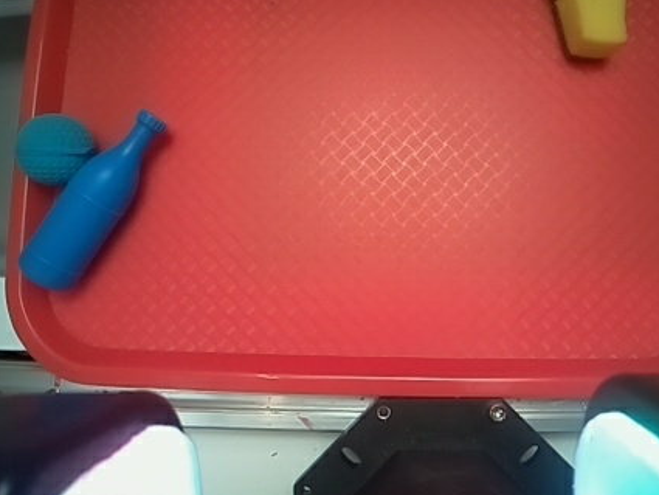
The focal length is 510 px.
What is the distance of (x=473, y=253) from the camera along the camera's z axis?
0.947ft

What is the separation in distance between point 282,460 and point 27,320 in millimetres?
165

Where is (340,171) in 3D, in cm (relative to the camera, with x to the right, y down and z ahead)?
(0.6, -4.4, 29.9)

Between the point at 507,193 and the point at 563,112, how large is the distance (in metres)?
0.060

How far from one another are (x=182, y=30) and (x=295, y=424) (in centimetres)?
24.6

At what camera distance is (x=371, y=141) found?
0.299 meters

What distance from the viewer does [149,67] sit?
0.315 m

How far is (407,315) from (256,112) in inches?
5.85

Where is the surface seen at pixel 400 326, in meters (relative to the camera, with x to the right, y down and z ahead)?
(0.040, 0.045, 0.289)

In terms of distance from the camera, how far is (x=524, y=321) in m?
0.283

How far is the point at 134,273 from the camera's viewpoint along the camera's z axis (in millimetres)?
305

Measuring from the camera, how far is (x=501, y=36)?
297 mm

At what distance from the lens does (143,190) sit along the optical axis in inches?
12.16

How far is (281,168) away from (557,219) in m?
0.163

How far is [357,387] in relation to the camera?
0.913 feet

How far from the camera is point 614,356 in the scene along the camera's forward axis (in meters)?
0.277

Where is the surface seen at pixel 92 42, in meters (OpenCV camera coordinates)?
(-0.149, -0.128, 0.320)

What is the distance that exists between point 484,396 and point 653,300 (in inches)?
4.65
